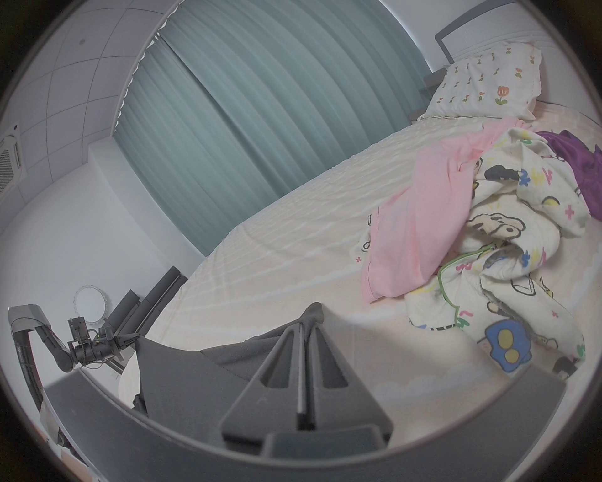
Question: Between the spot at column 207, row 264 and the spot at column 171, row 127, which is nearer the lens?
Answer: The spot at column 207, row 264

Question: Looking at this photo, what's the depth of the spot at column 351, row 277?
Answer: Around 21.1 cm

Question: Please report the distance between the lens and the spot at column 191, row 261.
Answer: Around 212.9 cm

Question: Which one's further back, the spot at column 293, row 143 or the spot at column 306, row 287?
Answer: The spot at column 293, row 143

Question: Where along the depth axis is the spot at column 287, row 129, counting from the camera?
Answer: Around 114.2 cm

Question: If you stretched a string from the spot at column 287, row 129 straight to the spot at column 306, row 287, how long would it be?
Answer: Around 132.0 cm

